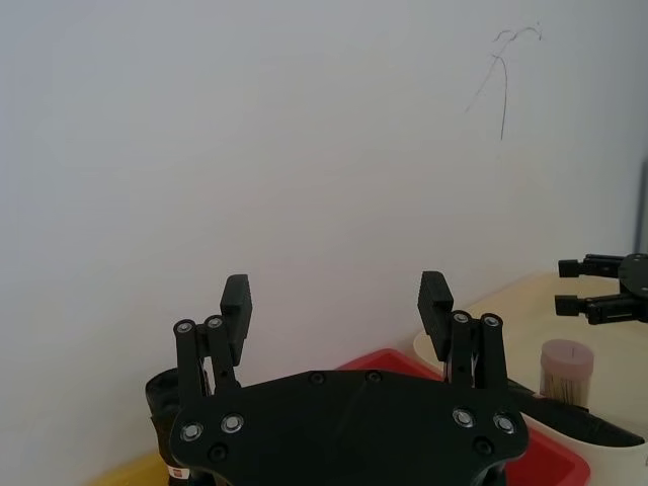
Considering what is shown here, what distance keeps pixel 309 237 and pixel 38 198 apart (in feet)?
0.770

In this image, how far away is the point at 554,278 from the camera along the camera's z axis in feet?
2.189

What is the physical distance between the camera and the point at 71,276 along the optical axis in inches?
11.93

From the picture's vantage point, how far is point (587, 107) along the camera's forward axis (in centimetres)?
60.7

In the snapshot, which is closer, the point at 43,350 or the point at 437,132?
the point at 43,350

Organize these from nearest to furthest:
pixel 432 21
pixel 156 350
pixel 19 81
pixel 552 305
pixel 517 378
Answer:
pixel 19 81 < pixel 156 350 < pixel 432 21 < pixel 517 378 < pixel 552 305

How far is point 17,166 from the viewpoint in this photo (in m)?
0.274

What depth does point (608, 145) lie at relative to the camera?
663mm

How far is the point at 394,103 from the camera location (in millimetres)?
427

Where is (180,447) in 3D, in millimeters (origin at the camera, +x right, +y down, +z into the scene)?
(-37, 53, 103)

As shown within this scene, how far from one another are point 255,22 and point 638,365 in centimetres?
64.2

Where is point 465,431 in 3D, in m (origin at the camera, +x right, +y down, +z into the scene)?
(0.038, 0.050, 0.104)

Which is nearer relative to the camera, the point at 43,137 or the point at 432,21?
the point at 43,137

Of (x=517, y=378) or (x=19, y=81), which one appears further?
(x=517, y=378)

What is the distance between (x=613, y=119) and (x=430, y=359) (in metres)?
0.512

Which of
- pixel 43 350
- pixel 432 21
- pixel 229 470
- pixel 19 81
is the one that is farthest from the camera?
pixel 432 21

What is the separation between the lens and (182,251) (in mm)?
348

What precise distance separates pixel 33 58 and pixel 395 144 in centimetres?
32.6

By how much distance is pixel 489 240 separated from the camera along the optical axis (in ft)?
1.881

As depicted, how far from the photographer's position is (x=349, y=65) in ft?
1.273

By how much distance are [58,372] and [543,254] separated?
0.673 m

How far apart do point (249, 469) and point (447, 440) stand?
0.166 ft

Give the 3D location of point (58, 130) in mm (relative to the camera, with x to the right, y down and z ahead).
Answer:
(-189, -81, 281)
